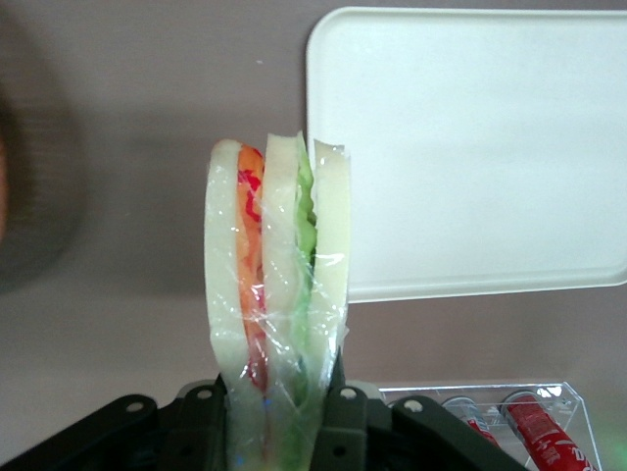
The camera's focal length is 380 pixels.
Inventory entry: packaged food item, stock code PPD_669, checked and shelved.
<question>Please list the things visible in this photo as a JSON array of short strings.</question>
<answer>["wrapped sandwich", "black gripper", "white tray", "clear plastic container", "red cans", "blurred brown round object", "grey surface"]</answer>
<question>Where along the depth axis is the wrapped sandwich at <277, 285>, counting from the camera?</question>
<answer>The camera's distance to the wrapped sandwich at <277, 285> comes out to 4.4 inches.</answer>
<question>From this vantage point, how far off is pixel <277, 343>?</question>
<answer>In camera coordinates, pixel <277, 343> has a depth of 4.4 inches.</answer>
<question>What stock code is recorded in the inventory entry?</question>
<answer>The code is PPD_669.</answer>
<question>I need to know which of pixel <94, 334> and pixel <511, 453> is farther from the camera.</question>
<answer>Comparing pixel <94, 334> with pixel <511, 453>, the object at greater depth is pixel <511, 453>.</answer>
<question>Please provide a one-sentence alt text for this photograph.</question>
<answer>A robotic gripper holds a plastic-wrapped sandwich beside an empty white tray.</answer>
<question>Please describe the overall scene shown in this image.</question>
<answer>A black gripper holds a sandwich in clear wrapping above a grey surface. An empty white tray lies at the upper right, and a clear container with red cans is at the lower right. A blurred, brown, rounded object is partly visible at the left edge.</answer>
